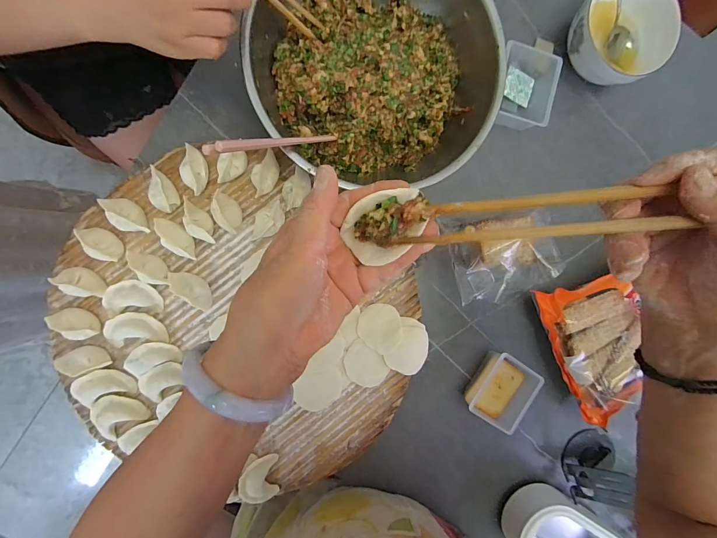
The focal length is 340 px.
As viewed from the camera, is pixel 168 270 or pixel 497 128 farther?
pixel 497 128

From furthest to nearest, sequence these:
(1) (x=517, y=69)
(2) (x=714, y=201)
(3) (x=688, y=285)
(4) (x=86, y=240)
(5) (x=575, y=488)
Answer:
(5) (x=575, y=488) → (1) (x=517, y=69) → (4) (x=86, y=240) → (3) (x=688, y=285) → (2) (x=714, y=201)

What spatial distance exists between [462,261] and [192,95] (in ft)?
1.27

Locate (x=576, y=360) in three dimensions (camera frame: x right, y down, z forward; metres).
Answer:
(0.298, 0.125, 0.469)

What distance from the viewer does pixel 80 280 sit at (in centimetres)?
37.5

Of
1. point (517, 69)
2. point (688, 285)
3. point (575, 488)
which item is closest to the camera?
point (688, 285)

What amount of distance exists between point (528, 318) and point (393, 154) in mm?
307

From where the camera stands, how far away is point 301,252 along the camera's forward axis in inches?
7.44

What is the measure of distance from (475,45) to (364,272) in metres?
0.33

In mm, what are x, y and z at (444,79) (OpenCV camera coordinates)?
(102, -225, 406)

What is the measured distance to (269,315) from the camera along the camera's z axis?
18.3cm

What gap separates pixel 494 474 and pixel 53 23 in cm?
73.0

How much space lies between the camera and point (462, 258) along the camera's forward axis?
16.98 inches

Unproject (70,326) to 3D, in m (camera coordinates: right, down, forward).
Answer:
(-0.314, 0.062, 0.372)

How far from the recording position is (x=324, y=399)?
44.1 centimetres

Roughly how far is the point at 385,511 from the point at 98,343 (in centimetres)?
39.9

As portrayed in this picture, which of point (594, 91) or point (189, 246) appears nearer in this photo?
point (189, 246)

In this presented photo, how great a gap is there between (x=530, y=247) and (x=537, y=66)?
242mm

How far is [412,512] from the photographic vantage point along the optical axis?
1.380 ft

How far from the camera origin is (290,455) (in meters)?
0.44

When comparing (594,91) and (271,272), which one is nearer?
(271,272)

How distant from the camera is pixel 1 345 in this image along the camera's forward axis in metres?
0.54

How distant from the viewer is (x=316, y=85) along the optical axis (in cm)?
37.3
